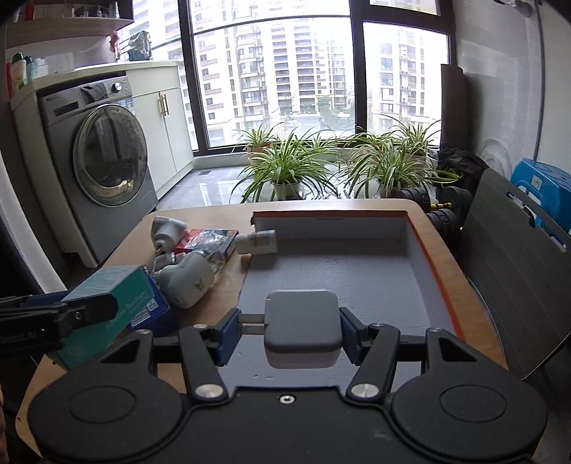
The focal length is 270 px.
Prompt: What's the z-distance of the small white bottle at x=259, y=243 from the camera? Answer in a sentence.
Response: The estimated depth of the small white bottle at x=259, y=243 from the camera is 13.8 in.

Prompt: How much farther off is the grey tray at x=357, y=282 than the white charger at x=302, y=327? Answer in a sentence.
Response: The front-to-back separation from the white charger at x=302, y=327 back to the grey tray at x=357, y=282 is 7.7 in.

Prompt: Which is nearer to us in this shot, pixel x=186, y=200 or pixel x=226, y=324? Answer in a sentence.
Response: Weighing pixel x=186, y=200 against pixel x=226, y=324 for camera distance, the nearer is pixel x=226, y=324.

Prompt: For this image, determine the depth of pixel x=431, y=108. Answer in a sentence.
Response: The estimated depth of pixel x=431, y=108 from the camera is 57.8 in.

Prompt: pixel x=140, y=127 vs pixel x=498, y=174, which is further away
Answer in a sentence.
Response: Looking at pixel x=140, y=127 and pixel x=498, y=174, the one further back is pixel x=140, y=127.

Prompt: In terms of distance to the camera, which is greater: pixel x=489, y=92 or pixel x=345, y=109? Answer in a sentence.
Response: Of pixel x=489, y=92 and pixel x=345, y=109, the more remote from the camera is pixel x=345, y=109.

